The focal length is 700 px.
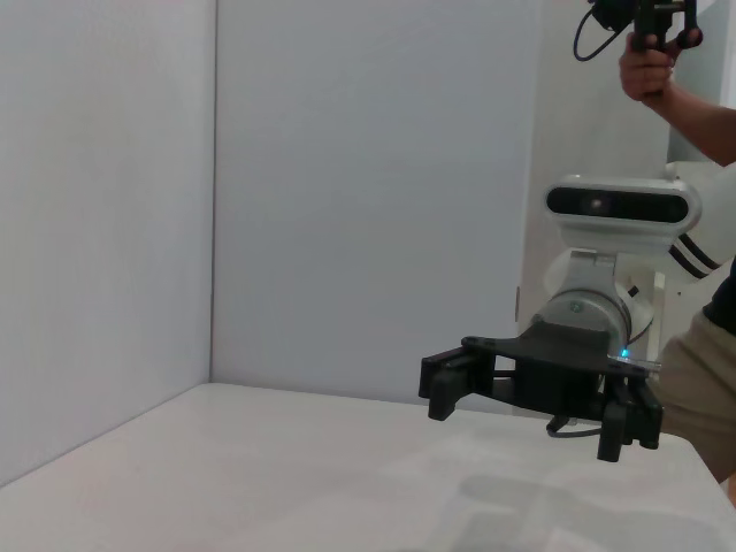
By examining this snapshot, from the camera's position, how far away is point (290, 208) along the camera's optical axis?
32.59 inches

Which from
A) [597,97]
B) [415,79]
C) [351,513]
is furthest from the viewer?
[597,97]

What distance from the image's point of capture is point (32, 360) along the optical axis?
580 mm

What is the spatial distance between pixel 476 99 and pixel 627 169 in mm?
926

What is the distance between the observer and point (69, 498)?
0.55 meters

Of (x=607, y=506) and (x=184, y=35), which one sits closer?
(x=607, y=506)

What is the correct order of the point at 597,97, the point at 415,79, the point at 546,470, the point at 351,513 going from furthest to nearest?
the point at 597,97 > the point at 415,79 > the point at 546,470 > the point at 351,513

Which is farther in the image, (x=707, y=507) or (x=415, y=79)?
(x=415, y=79)

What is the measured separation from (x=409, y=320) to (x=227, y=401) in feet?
0.77

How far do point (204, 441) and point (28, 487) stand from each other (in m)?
0.17

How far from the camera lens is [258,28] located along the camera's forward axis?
0.79 m

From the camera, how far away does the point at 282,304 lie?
85.2 centimetres

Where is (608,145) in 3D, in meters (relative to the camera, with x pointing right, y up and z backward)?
(0.551, 0.297, -1.564)

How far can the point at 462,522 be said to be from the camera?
549mm

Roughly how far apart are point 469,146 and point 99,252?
0.41 m

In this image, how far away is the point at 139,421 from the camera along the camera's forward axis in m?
0.73

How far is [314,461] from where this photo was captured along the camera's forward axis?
657 millimetres

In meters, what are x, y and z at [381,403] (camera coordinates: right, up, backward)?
(0.026, -0.151, -0.852)

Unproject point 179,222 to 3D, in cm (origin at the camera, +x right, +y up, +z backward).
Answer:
(-20.1, 6.3, -78.2)

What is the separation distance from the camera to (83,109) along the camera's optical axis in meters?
0.61

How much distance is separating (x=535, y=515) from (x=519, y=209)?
352 millimetres

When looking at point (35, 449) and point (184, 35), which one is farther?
point (184, 35)

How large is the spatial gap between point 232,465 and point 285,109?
402 mm
